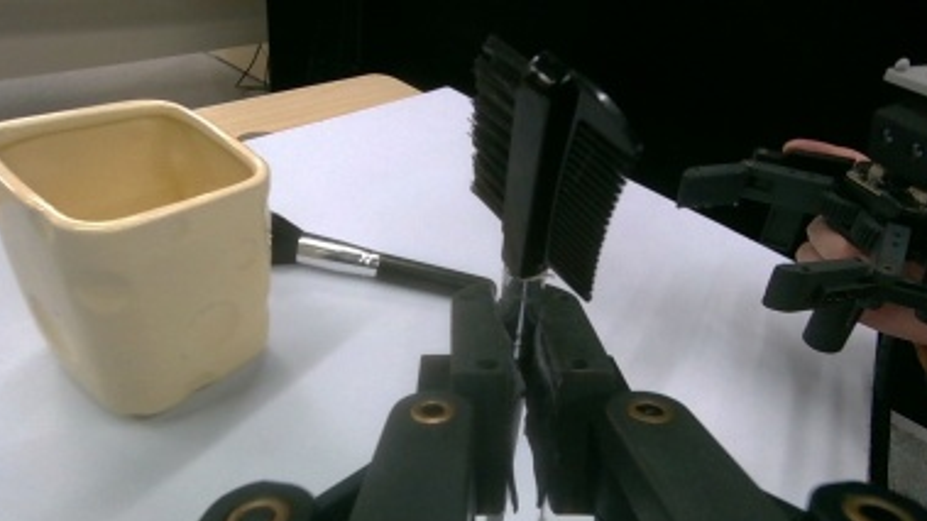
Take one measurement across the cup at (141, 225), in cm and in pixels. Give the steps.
Physical span ~ 12.6 cm
Edge pixels: (97, 106), (201, 386)
Apparent span = sqrt((201 - 97)**2 + (386 - 106)**2) = 299 px
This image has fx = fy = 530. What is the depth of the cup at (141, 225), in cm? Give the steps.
Depth = focal length * physical span / apparent span = 530 * 12.6 / 299 = 22.3 cm
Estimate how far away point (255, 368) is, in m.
0.272
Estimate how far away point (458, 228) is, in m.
0.411
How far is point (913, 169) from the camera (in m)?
0.259
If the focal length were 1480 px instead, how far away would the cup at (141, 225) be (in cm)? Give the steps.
Depth = focal length * physical span / apparent span = 1480 * 12.6 / 299 = 62.4 cm
